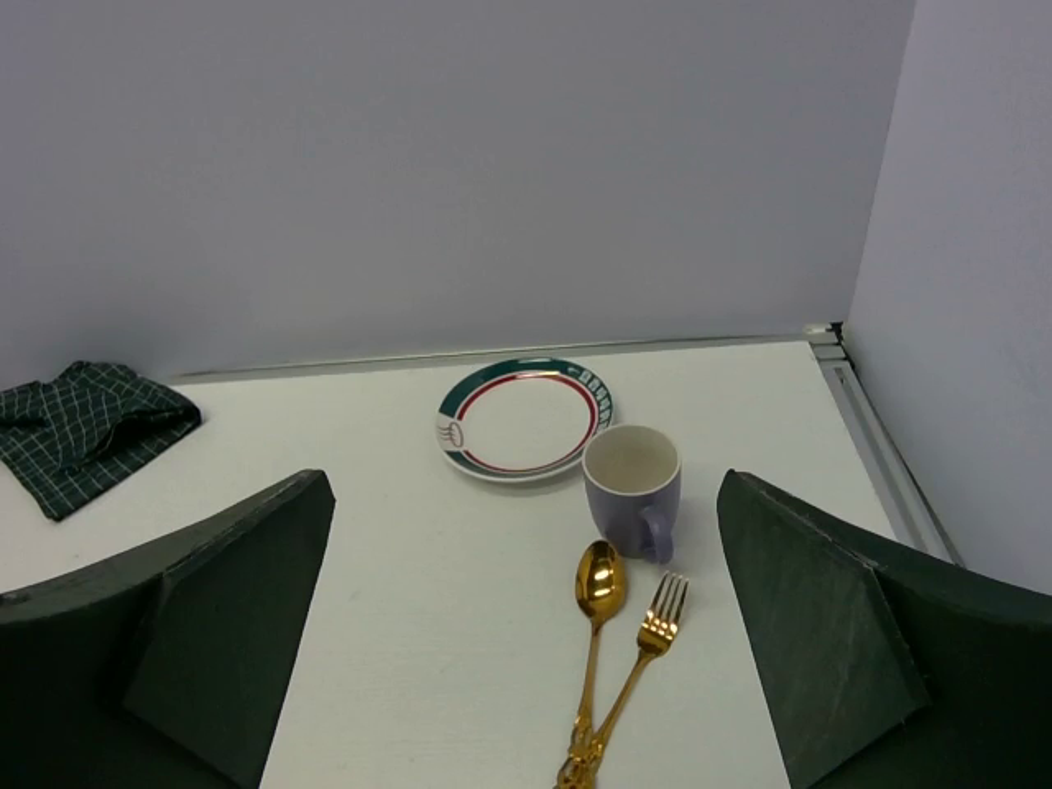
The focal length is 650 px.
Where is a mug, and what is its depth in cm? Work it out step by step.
Position in the image: (630, 464)
Edge pixels: (631, 426), (631, 556)
Apparent size = 556 - 426 = 130 px
Real size ≈ 11.3 cm
Depth = focal length × real size / apparent size = 650 × 11.3 / 130 = 56.5 cm
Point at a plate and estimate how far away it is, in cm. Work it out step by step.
Position in the image: (516, 423)
Edge pixels: (436, 420), (610, 420)
Apparent size = 610 - 436 = 174 px
Real size ≈ 19.7 cm
Depth = focal length × real size / apparent size = 650 × 19.7 / 174 = 73.6 cm
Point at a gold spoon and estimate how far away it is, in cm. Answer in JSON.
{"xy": [600, 587], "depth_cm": 53.6}
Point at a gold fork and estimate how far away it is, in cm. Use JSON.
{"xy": [659, 628], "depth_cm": 51.5}
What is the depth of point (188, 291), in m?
0.842
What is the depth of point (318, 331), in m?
0.877
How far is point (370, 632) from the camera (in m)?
0.556
